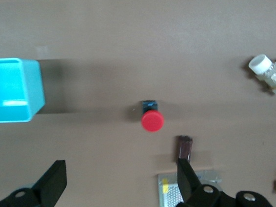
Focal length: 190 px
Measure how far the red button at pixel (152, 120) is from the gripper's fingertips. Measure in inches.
Approx. 6.4 in
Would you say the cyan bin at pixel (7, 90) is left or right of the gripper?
Left
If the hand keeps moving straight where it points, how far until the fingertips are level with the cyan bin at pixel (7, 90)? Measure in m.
Approx. 0.222 m
